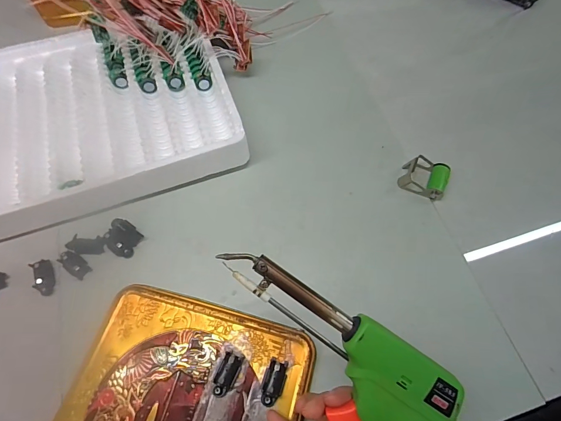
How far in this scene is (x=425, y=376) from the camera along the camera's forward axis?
8.47 inches

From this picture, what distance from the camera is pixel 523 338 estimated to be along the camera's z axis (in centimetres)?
62.9

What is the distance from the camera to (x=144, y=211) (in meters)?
0.366

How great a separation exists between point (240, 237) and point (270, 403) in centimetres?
15.7

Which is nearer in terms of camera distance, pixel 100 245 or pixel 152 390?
pixel 152 390

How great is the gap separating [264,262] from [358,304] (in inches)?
5.50

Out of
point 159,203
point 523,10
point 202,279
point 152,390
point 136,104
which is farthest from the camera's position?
point 523,10

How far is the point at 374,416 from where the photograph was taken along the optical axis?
0.706 ft

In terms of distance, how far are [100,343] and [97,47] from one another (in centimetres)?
36.8

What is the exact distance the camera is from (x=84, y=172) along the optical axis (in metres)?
0.360

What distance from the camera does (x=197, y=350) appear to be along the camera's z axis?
293 mm

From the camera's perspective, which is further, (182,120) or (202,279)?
(182,120)

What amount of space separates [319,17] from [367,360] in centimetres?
49.2

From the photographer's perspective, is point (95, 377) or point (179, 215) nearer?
point (95, 377)

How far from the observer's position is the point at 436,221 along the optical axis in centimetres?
35.9

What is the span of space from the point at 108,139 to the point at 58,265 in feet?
0.474

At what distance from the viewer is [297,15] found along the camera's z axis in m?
0.518

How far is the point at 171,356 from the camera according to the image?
0.291 meters

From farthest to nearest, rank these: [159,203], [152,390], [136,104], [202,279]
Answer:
[136,104], [159,203], [202,279], [152,390]

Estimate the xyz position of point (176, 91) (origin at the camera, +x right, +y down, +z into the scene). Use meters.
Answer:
(-0.130, -0.149, 0.425)

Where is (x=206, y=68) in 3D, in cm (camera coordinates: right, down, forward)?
(-9.1, -17.5, 41.9)

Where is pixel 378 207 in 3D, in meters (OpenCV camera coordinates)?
(0.110, -0.003, 0.373)

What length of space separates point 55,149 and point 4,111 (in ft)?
0.318
